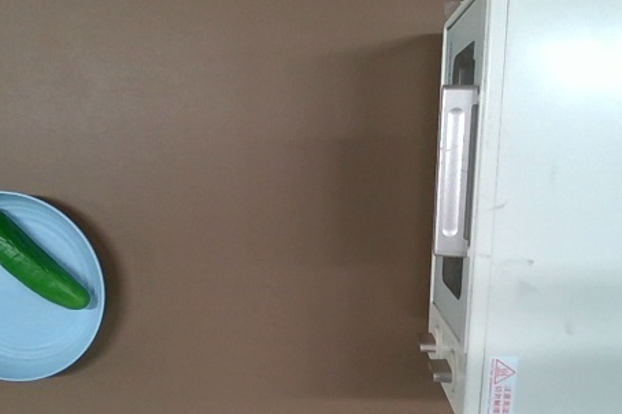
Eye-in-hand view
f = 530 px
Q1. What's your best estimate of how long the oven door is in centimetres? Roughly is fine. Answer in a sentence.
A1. I'd put the oven door at 29 cm.

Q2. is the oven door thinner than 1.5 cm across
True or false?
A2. False.

